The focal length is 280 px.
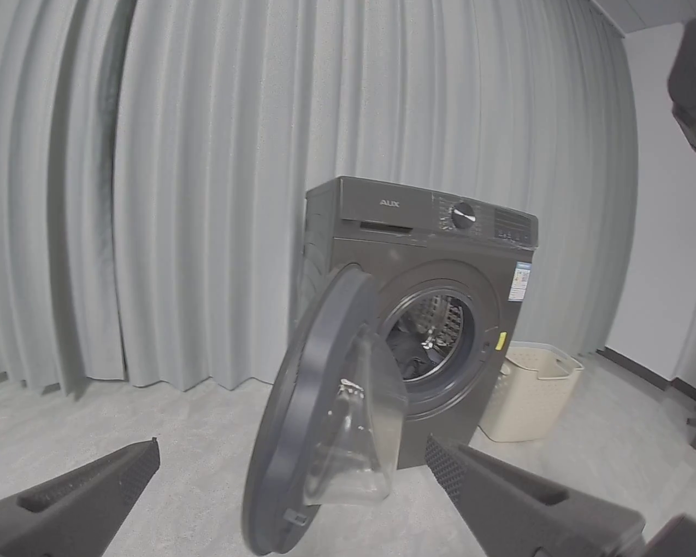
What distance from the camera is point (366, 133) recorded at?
1.100 metres

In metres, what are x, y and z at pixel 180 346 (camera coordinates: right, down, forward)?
(-0.659, 0.268, 0.971)

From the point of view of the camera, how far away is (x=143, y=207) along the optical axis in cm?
85.5

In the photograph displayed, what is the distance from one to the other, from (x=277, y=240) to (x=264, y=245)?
2.21 inches

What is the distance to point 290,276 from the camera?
3.518ft

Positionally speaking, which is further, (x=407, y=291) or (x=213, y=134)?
(x=213, y=134)

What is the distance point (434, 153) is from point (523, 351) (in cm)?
94.1

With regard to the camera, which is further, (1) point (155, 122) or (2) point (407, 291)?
(1) point (155, 122)

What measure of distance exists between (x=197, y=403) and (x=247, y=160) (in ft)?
3.190

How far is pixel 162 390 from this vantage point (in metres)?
0.976

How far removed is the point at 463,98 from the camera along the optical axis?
1.179 m

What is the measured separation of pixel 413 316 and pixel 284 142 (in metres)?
0.782

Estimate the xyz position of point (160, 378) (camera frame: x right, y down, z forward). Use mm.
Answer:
(-807, 439, 1014)

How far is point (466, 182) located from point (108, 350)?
1712 millimetres

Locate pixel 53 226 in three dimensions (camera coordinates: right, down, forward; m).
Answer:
(-0.982, -0.206, 0.632)

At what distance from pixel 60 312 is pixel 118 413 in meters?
0.450

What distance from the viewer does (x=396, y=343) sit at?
905 mm

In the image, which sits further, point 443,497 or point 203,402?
point 203,402

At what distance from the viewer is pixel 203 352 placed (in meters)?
1.076

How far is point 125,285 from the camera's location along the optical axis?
0.848 metres

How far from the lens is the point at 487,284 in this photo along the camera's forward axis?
73.0 centimetres
